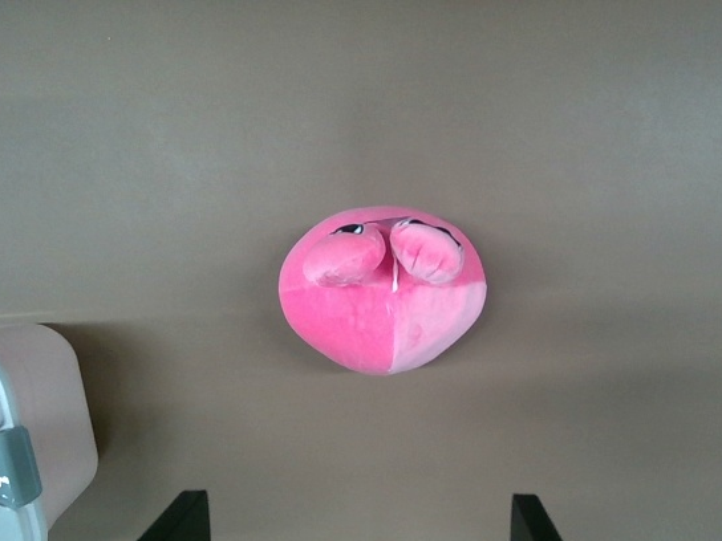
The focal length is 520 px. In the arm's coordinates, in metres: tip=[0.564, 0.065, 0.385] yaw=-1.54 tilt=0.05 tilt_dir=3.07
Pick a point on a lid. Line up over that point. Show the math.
Lid: at (8, 529)
Going straight down, the gripper lands at: (384, 344)
Offset right in the picture: about -0.313 m
Offset up in the picture: about -0.148 m
Picture right, in the arm's axes = (cos(yaw), sin(yaw)) = (cos(-1.54), sin(-1.54)) = (0.031, -1.000)
Picture up, in the arm's axes = (-sin(yaw), cos(yaw)) = (1.000, 0.031)
Move = offset right * picture right + offset up * picture up = -0.313 * (0.031, -1.000) + (-0.148) * (1.000, 0.031) = (-0.158, 0.308) m
New position = tip + move = (0.564, 0.065) + (-0.158, 0.308) = (0.406, 0.373) m
Length of the move = sqrt((-0.158)^2 + 0.308^2) = 0.346 m
Lined up to begin with (within 0.02 m)? 0.346 >= 0.02, so no
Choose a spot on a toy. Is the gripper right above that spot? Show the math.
Toy: at (384, 284)
Going straight down, the gripper lands at: (384, 344)
Offset right in the picture: about 0.001 m
Offset up in the picture: about 0.049 m
Picture right, in the arm's axes = (cos(yaw), sin(yaw)) = (cos(-1.54), sin(-1.54)) = (0.031, -1.000)
Picture up, in the arm's axes = (-sin(yaw), cos(yaw)) = (1.000, 0.031)
Move = offset right * picture right + offset up * picture up = 0.001 * (0.031, -1.000) + 0.049 * (1.000, 0.031) = (0.049, 0.001) m
New position = tip + move = (0.564, 0.065) + (0.049, 0.001) = (0.613, 0.066) m
Length of the move = sqrt(0.049^2 + 0.001^2) = 0.049 m
Lined up (within 0.02 m)? 0.049 >= 0.02, so no
